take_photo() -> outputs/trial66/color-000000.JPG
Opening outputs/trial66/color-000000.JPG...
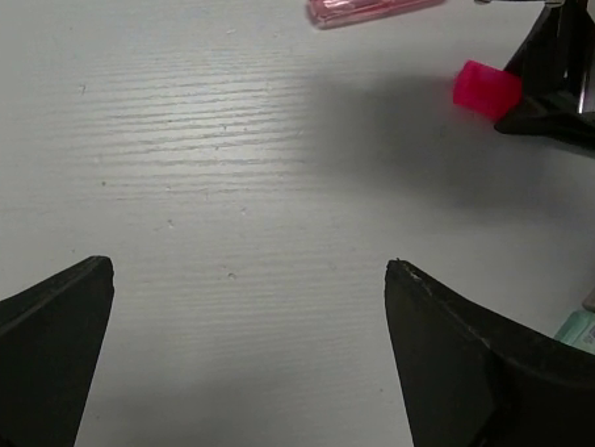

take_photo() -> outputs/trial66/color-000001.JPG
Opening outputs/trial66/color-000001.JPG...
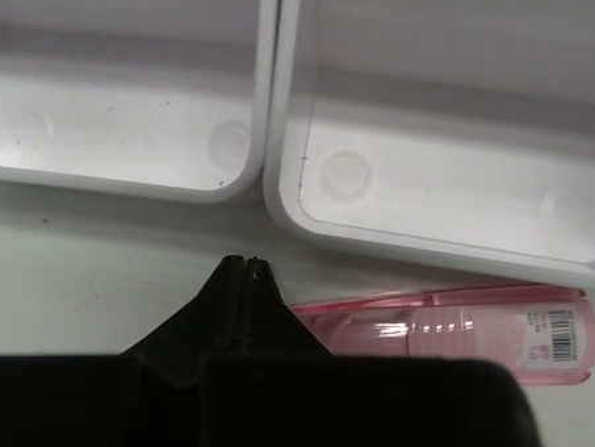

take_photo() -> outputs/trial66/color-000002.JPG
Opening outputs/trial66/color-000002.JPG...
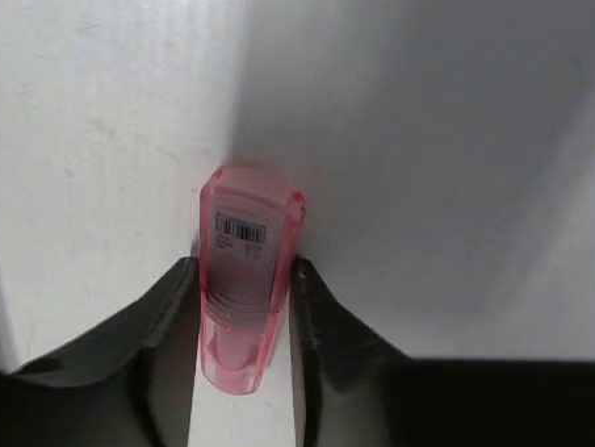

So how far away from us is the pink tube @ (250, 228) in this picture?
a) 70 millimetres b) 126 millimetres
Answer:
b)
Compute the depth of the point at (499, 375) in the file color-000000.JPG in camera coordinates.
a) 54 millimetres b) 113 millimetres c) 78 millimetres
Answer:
c)
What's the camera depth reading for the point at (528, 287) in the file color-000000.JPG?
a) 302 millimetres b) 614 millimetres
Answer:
a)
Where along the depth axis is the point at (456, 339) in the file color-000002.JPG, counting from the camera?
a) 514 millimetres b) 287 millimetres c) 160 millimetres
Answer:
c)
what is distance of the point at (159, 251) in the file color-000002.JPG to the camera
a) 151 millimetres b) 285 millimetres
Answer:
a)
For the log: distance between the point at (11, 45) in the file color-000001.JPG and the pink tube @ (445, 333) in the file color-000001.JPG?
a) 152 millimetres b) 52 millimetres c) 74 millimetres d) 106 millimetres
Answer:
a)
